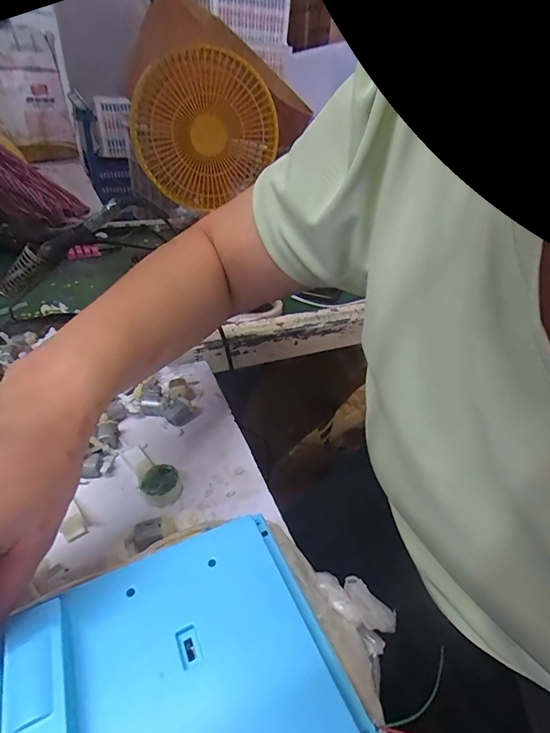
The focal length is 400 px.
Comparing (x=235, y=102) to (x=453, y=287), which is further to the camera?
(x=235, y=102)

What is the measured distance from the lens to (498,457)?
199mm

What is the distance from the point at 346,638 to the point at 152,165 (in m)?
0.623

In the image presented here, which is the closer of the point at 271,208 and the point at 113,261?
the point at 271,208

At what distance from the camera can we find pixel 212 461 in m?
0.377

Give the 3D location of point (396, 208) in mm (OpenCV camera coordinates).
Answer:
(70, -91, 232)

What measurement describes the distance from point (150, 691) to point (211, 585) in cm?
5.2

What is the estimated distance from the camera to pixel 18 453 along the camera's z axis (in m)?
0.181

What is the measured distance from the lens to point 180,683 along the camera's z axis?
0.604ft

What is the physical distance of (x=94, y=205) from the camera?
4.191 feet

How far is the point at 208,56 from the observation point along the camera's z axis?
1.828 ft

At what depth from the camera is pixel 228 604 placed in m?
0.214

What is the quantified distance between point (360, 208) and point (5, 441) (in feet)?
0.740

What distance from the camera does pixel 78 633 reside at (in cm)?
19.5

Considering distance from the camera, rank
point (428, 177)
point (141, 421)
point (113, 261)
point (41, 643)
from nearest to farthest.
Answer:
1. point (41, 643)
2. point (428, 177)
3. point (141, 421)
4. point (113, 261)

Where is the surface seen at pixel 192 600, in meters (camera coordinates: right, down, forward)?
(-0.044, 0.124, 0.214)

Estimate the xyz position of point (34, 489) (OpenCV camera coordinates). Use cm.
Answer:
(-10.7, 5.5, 18.0)

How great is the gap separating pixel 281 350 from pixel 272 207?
0.293 m

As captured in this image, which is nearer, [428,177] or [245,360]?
[428,177]

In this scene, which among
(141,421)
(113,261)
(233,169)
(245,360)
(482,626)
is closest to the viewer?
(482,626)

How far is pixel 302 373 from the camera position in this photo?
821 millimetres

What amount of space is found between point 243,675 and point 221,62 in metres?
0.682

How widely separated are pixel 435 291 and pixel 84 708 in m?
0.258
